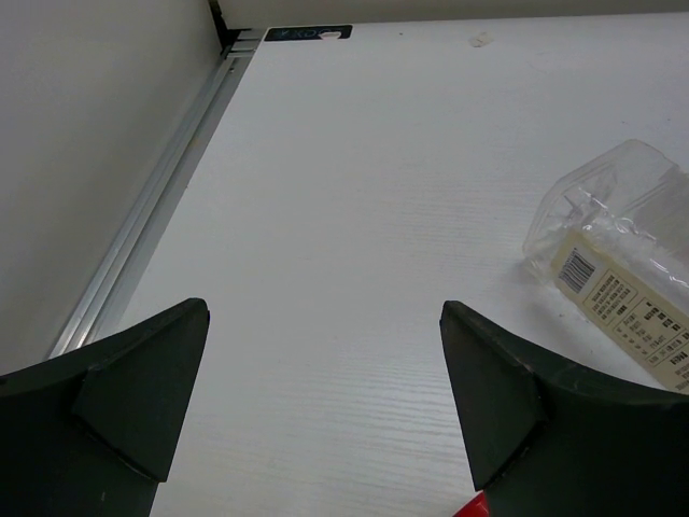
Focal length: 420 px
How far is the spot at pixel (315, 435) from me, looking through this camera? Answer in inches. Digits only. 9.7
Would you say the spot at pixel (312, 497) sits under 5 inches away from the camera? no
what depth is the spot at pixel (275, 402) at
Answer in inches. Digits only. 10.2
